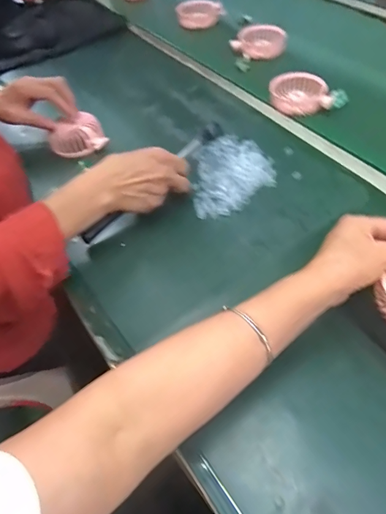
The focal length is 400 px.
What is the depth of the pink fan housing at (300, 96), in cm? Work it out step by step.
Edge pixels: (270, 98), (331, 98)
Real span ~ 10.5 cm
Apparent span = 331 - 270 = 61 px
Depth = focal length * real span / apparent span = 400 * 10.5 / 61 = 68.9 cm
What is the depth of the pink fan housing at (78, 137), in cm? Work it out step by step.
Edge pixels: (51, 148), (101, 125)
Real span ~ 9.1 cm
Apparent span = sqrt((101 - 51)**2 + (148 - 125)**2) = 55 px
Depth = focal length * real span / apparent span = 400 * 9.1 / 55 = 66.2 cm
